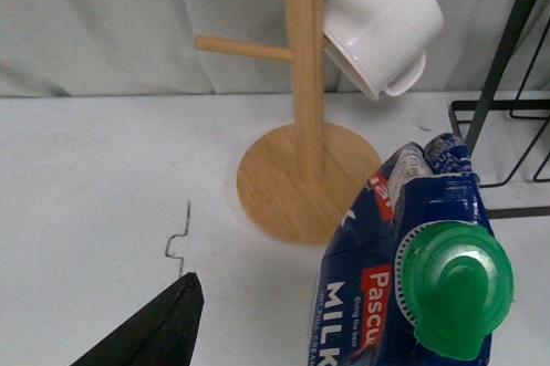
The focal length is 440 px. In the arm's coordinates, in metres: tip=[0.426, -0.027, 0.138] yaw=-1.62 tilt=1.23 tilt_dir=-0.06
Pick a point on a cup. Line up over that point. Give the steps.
Cup: pixel (384, 18)
Going straight down, the gripper lands at: (354, 359)
Gap right in the picture ≈ 0.022 m
Gap up in the picture ≈ 0.199 m
Picture right, in the arm's axes = (cos(yaw), sin(yaw)) = (cos(-1.62), sin(-1.62)) = (-0.049, -0.999)
Picture up, in the arm's axes = (-sin(yaw), cos(yaw)) = (0.999, -0.049)
Move = gap right × picture right + gap up × picture up = 0.022 × (-0.049, -0.999) + 0.199 × (0.999, -0.049) = (0.198, -0.032) m
Target = tip + move = (0.426, -0.027) + (0.198, -0.032) = (0.624, -0.059) m
Length of the move = √(0.198² + (-0.032)²) = 0.201 m
Already lined up (within 0.02 m)? 0.201 ≥ 0.02, so no
